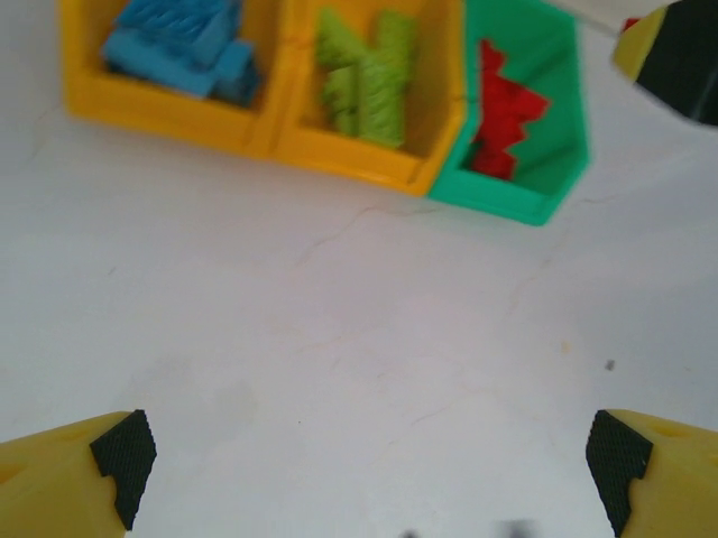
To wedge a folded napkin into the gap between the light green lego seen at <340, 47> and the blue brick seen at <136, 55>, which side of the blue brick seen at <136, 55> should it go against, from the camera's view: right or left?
Right

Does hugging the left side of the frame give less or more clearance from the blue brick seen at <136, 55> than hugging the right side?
Less

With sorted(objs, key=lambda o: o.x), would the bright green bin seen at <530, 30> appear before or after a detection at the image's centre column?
After

